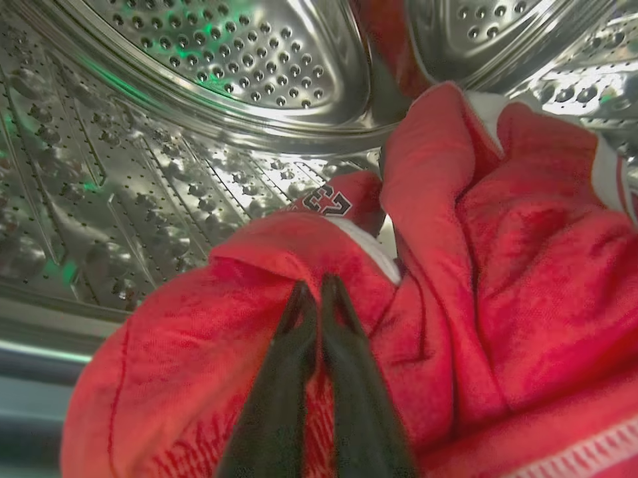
Give an estimate of the distance between the surface at (467, 35) and the surface at (468, 17).
Answer: Around 1.3 cm, point to point.
Let me know the depth of the surface at (468, 17).
Answer: Depth: 24.4 cm.
Please verify whether the lens is less than 5 cm from the surface at (8, 315).
Answer: No
